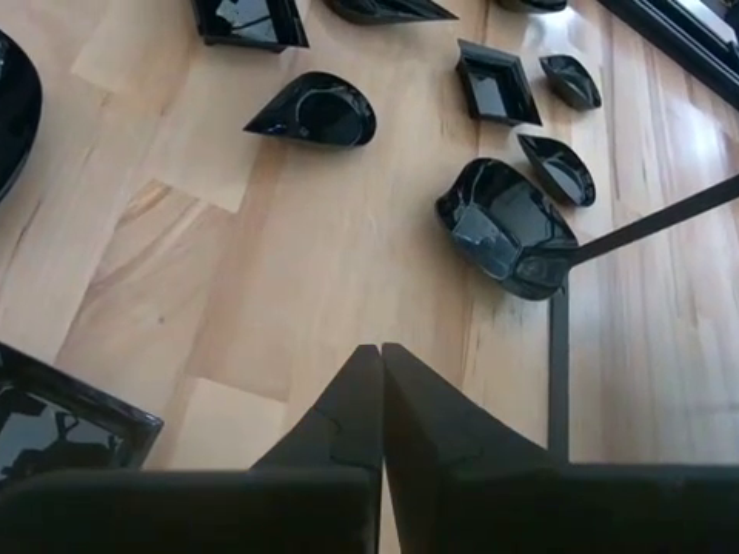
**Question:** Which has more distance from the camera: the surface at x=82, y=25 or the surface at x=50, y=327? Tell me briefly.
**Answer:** I'd go with the surface at x=82, y=25.

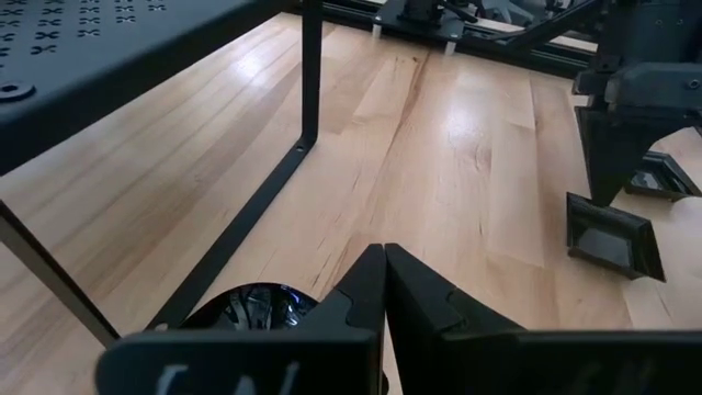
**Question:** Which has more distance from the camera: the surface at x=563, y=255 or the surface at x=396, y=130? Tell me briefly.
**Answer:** I'd go with the surface at x=396, y=130.

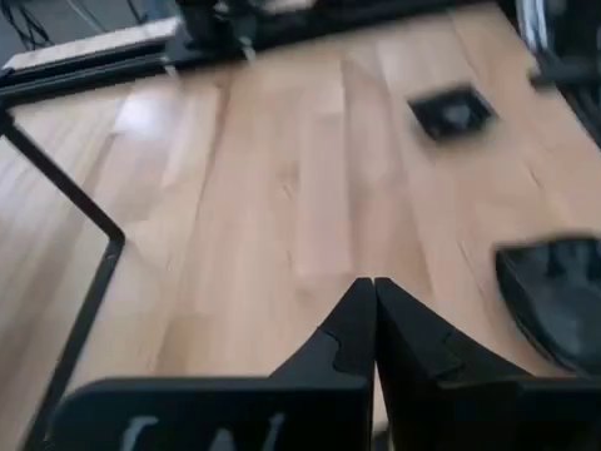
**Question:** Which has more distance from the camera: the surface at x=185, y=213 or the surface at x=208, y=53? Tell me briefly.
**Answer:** I'd go with the surface at x=208, y=53.

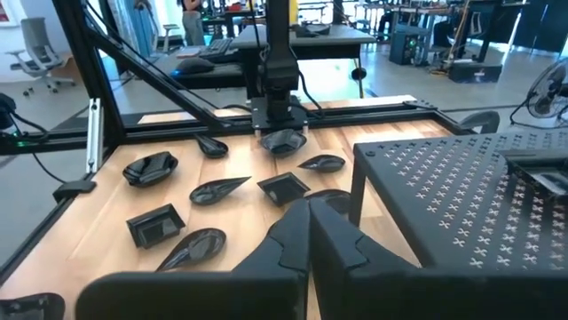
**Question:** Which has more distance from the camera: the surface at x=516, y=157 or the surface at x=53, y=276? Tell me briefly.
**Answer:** I'd go with the surface at x=53, y=276.

